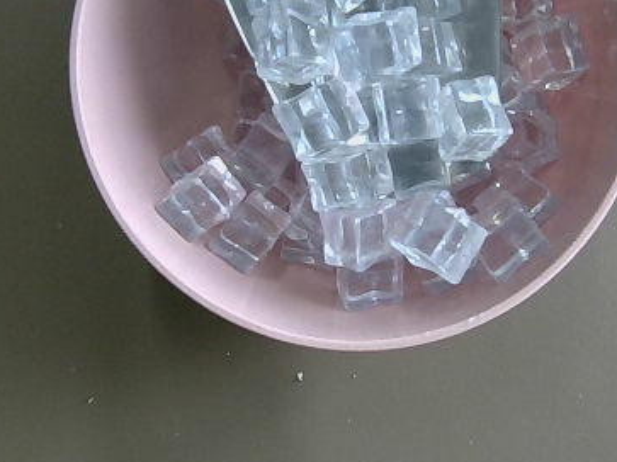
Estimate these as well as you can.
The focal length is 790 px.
What is the direct line distance between point 349,321 and the pink ice bowl at 153,77, in m? Leave out the unit.
0.129

What is the depth value of point 220,388, in m? Leave out the unit.
0.372

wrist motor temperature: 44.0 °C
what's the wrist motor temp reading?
The wrist motor temperature reads 44.0 °C.

Relative to the camera, is point 209,4 nearer than point 349,321?
No.

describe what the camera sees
A pink bowl holds clear ice-like cubes, with a flat grey scoop-like piece carrying more cubes above it, on a plain dark greyish-brown surface.

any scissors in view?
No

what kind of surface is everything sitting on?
Plain, dark greyish-brown surface

How much extra distance from the camera does point 16,388 have compared with point 549,128, in m? Leave out the unit.
0.064

